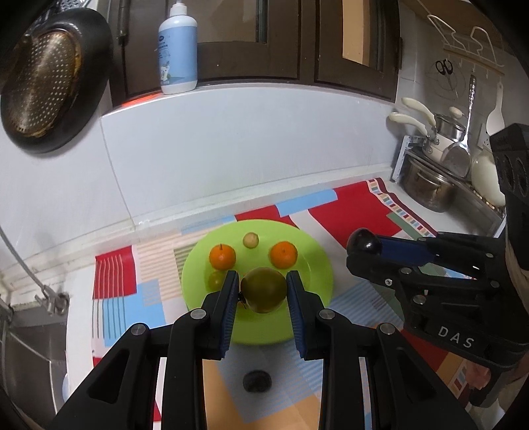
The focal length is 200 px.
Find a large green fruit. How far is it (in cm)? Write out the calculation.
Pixel: (264, 294)
Endpoints: (243, 296), (285, 282)
Size in pixels = √((285 − 243)² + (296 − 282)²) = 44 px
Actual size ≈ 2.5 cm
Distance = focal length × actual size / size in pixels = 200 × 2.5 / 44 = 11.4 cm
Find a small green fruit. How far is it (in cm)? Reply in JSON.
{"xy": [216, 279], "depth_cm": 26.1}
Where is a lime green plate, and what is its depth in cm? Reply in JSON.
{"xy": [317, 265], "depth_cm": 29.3}
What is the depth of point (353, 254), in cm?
13.0
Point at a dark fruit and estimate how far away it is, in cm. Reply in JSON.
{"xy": [257, 381], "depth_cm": 16.2}
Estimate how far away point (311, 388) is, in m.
0.170
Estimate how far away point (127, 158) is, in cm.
24.5
